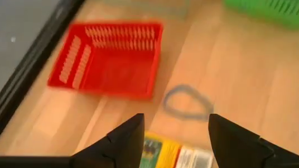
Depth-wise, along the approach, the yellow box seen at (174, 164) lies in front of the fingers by 8.3 cm.
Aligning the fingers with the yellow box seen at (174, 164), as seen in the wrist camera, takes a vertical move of 10.8 cm down.
